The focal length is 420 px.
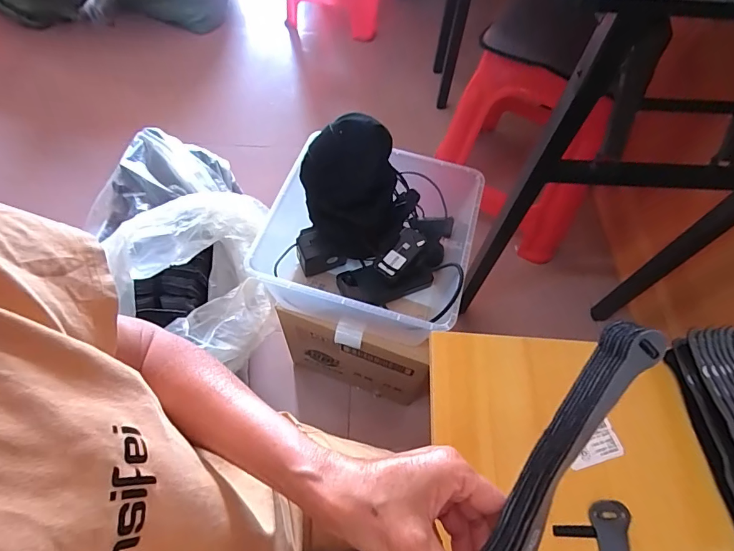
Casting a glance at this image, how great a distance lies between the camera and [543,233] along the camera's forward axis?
109.1 centimetres

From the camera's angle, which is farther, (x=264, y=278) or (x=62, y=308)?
(x=264, y=278)

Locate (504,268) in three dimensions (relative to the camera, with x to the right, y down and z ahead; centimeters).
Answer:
(37.5, -2.0, 115.1)

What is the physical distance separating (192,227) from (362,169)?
314mm

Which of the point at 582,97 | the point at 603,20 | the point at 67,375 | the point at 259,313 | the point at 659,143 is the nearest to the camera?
the point at 67,375

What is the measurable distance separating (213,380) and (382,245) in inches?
17.10

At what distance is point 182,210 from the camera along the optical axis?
27.91 inches

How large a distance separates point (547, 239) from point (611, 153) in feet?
1.737

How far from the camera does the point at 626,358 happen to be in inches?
9.56

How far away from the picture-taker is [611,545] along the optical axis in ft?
1.230

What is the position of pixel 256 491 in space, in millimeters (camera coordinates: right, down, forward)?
(-94, 184, 359)

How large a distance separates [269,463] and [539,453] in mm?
162

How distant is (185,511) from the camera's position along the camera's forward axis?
0.231m

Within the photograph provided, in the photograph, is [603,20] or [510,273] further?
[510,273]

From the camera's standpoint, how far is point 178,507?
22.5 cm

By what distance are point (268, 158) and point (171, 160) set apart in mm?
509

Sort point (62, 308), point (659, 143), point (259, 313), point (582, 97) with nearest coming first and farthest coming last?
1. point (62, 308)
2. point (582, 97)
3. point (259, 313)
4. point (659, 143)

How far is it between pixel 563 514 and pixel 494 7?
1.284 metres

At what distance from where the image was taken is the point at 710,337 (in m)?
0.435

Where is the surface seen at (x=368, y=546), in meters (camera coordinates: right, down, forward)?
(0.001, 0.148, 0.229)

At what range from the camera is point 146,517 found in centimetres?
20.6

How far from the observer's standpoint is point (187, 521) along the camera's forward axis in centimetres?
23.1

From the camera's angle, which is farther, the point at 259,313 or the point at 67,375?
the point at 259,313
